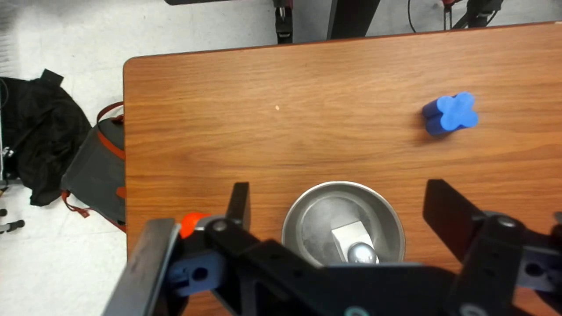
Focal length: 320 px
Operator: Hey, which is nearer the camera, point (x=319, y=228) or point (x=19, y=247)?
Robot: Point (x=319, y=228) is nearer the lens.
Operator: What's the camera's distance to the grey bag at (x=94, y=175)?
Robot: The depth is 1075 mm.
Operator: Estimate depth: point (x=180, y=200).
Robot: It's roughly 389 mm from the lens.
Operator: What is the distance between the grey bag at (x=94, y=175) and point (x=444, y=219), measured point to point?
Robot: Around 1165 mm.
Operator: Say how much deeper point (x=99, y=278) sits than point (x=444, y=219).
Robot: My estimate is 1030 mm.
